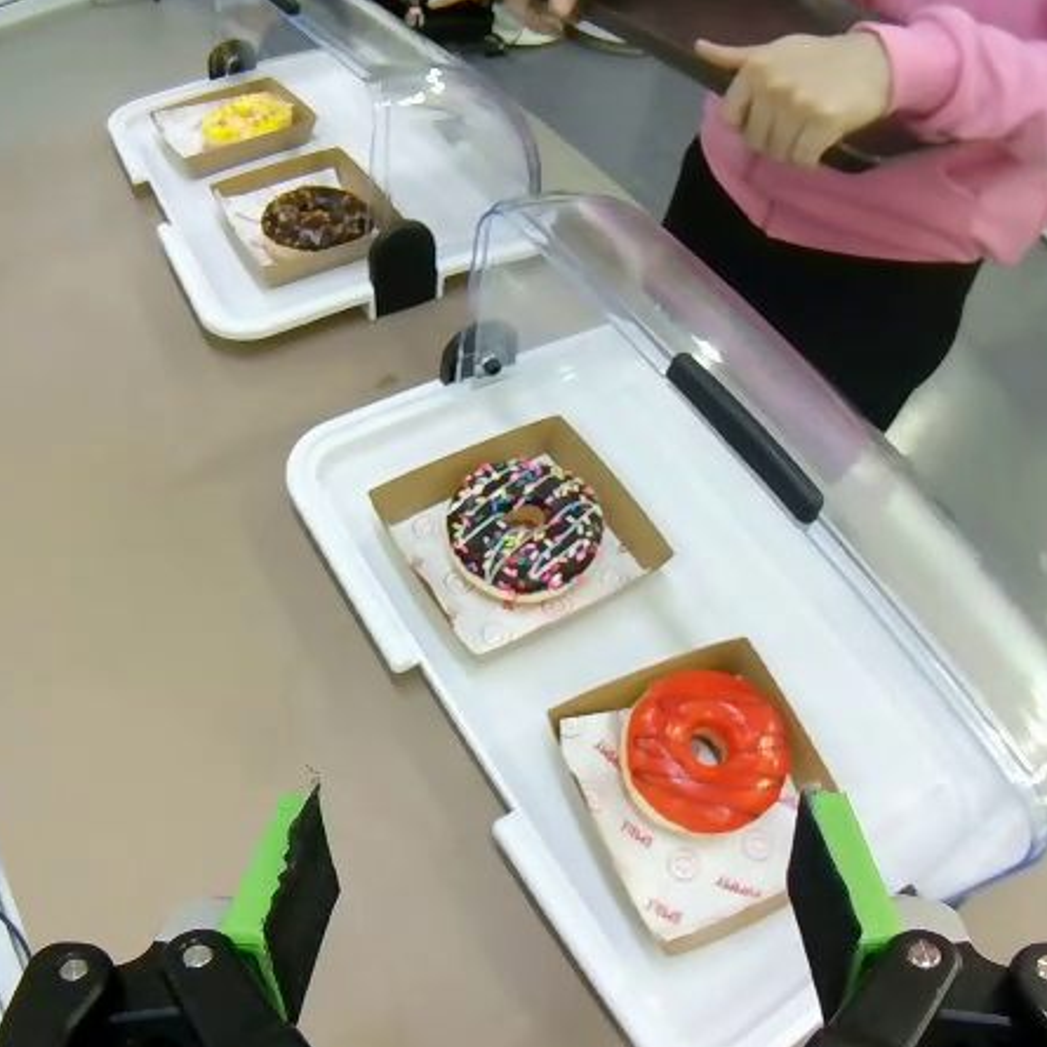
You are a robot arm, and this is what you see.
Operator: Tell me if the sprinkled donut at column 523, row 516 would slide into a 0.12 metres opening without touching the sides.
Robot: Yep.
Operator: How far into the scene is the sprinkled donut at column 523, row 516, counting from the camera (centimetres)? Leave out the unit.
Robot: 51.1
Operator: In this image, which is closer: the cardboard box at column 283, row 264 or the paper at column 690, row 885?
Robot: paper
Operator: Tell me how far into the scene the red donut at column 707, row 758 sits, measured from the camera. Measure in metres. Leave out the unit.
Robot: 0.455
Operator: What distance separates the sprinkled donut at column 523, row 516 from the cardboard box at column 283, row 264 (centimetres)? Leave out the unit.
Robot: 30.5
